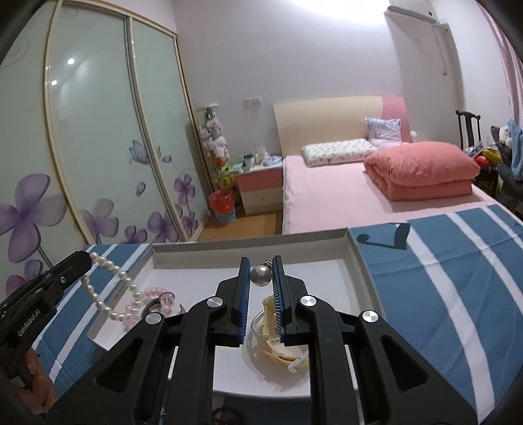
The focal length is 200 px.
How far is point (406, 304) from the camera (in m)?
0.163
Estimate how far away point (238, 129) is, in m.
2.025
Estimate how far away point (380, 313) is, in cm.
13.8
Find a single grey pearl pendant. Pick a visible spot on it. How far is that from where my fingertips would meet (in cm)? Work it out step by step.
Where the fingertips would meet: at (263, 268), depth ≈ 12.9 cm
Single grey pearl pendant: at (261, 275), depth ≈ 11.8 cm
Ahead = object depth − fingertip depth = 11.8 − 12.9 = -1.1 cm
Right of the fingertips ≈ -0.1 cm
Down from the fingertips ≈ 0.2 cm
Distance = √(ahead² + right² + down²) = √((-1.1)² + (-0.1)² + 0.2²) = 1.1 cm
